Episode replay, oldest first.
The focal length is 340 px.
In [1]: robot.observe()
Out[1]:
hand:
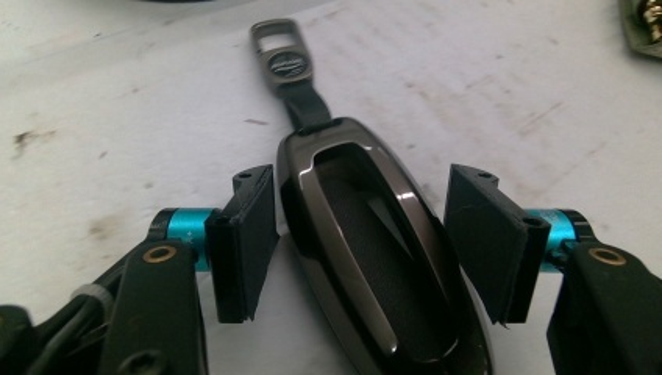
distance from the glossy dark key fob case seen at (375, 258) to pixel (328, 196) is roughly 0.021 m
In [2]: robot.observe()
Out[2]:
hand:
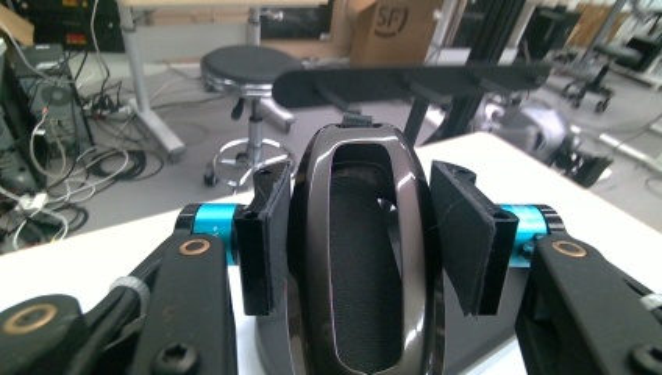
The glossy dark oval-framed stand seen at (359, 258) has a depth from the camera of 0.095 m.
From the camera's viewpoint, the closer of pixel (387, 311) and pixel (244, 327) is pixel (387, 311).
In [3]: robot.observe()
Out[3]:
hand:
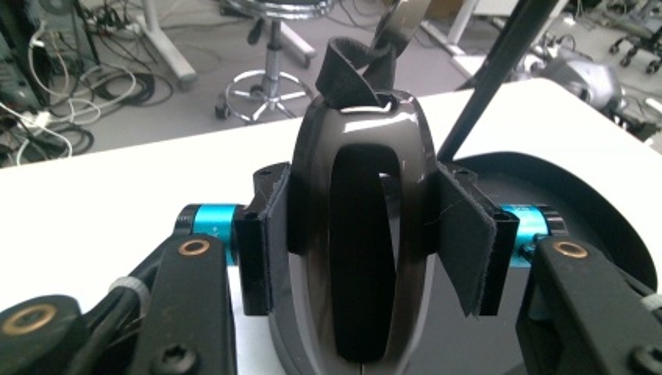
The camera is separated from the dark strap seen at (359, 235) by 0.095 m.
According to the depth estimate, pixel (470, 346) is 0.215 m from the camera.
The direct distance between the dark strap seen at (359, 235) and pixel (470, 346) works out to 0.170 m.
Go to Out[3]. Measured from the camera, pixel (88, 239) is 0.211 m away.
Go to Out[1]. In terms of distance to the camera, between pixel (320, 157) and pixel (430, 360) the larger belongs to pixel (320, 157).
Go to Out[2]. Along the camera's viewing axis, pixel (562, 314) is 0.058 m out.
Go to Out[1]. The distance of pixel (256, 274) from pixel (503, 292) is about 0.055 m.
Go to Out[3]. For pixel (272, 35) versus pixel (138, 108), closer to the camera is pixel (272, 35).
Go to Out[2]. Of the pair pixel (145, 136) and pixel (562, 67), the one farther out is pixel (562, 67).
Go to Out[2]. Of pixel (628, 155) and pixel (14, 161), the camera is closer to pixel (14, 161).
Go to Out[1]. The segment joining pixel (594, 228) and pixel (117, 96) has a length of 0.184 m.
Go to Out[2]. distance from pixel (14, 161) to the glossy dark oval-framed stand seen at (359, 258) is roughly 1.446 m
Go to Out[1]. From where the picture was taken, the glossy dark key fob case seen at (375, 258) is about 0.085 m away.
